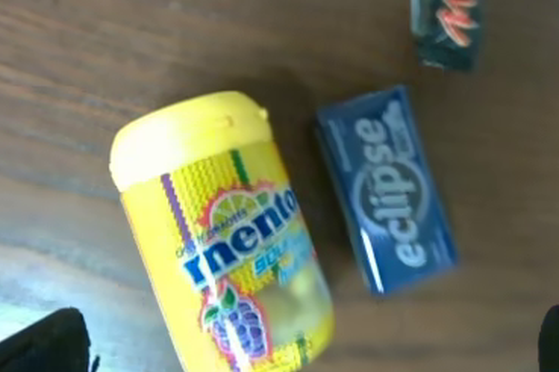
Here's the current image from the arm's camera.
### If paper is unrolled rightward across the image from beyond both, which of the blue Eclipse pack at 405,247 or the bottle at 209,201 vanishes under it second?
the blue Eclipse pack

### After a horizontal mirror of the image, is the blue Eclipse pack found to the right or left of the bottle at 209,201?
left

